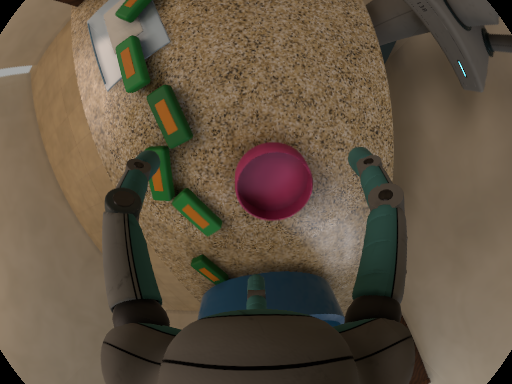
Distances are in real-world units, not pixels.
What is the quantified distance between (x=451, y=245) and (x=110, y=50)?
5.430ft

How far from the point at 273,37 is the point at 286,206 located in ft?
1.259

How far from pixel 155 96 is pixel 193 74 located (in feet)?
0.289

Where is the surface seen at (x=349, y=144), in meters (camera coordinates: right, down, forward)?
(0.216, -0.110, 0.370)

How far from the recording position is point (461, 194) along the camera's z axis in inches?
19.26

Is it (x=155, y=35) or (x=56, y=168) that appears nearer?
(x=155, y=35)

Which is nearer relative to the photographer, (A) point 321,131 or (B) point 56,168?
(A) point 321,131

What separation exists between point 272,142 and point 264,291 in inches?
11.02

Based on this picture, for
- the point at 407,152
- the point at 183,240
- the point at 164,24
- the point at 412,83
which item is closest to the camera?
the point at 164,24

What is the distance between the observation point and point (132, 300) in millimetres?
46

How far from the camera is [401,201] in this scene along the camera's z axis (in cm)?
7.0

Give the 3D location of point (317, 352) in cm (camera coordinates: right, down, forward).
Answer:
(1.0, 2.5, 1.9)

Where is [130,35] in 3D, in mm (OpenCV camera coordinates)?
(-281, -351, 225)

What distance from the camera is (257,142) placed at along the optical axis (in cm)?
36.9

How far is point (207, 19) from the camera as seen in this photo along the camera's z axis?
24.0cm

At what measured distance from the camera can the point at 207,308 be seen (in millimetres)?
469

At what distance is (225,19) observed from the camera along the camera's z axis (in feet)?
0.799

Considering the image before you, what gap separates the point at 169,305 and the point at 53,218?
6.387 ft

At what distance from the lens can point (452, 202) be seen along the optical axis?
564 millimetres

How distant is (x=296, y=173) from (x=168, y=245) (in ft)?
1.412

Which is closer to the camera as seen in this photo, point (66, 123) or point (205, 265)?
point (205, 265)

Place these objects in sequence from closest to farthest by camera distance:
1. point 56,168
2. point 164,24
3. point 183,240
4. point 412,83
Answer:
point 164,24 → point 183,240 → point 412,83 → point 56,168

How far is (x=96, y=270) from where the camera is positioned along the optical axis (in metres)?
1.437
